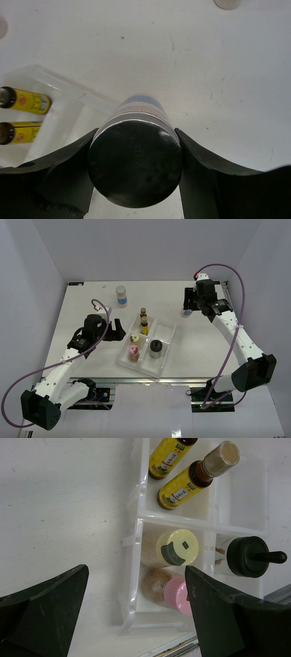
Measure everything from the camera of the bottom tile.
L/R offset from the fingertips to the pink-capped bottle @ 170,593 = 1.6 in right
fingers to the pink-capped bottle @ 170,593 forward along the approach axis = 0.8 in
